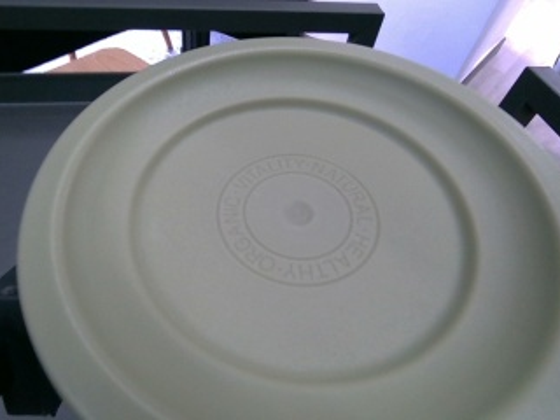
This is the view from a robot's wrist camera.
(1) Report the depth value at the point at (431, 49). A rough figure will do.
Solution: 1522 mm
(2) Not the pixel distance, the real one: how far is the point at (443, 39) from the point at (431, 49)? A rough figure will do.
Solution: 52 mm
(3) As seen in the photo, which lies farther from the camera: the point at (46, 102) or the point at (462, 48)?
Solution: the point at (462, 48)
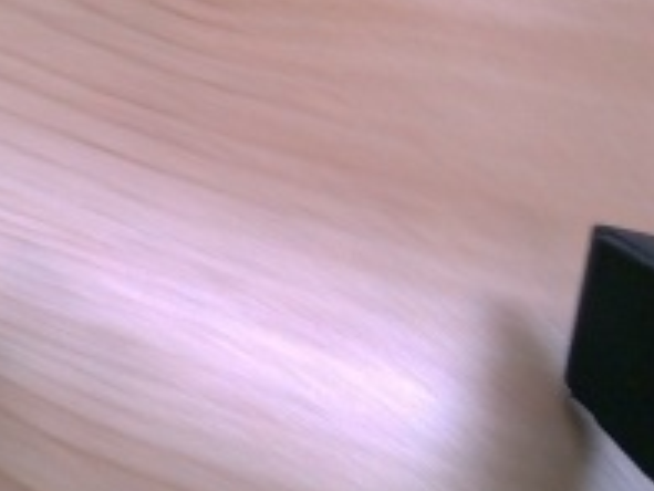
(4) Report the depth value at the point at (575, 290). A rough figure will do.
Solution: 115 mm
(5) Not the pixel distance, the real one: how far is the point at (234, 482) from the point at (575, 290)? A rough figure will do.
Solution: 57 mm
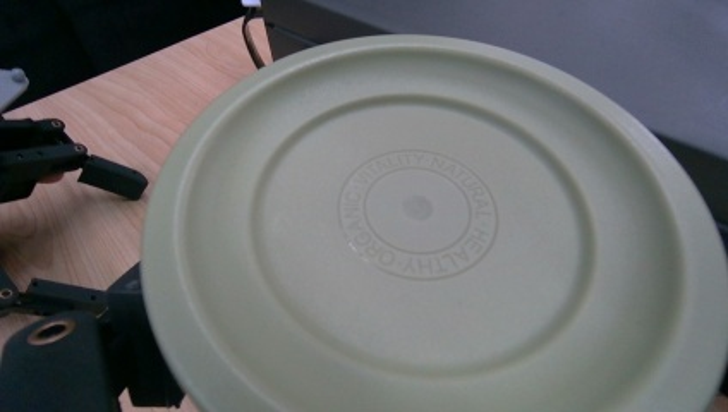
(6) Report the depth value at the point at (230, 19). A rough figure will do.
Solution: 1173 mm
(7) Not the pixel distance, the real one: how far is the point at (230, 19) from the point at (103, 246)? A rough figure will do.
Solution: 1126 mm
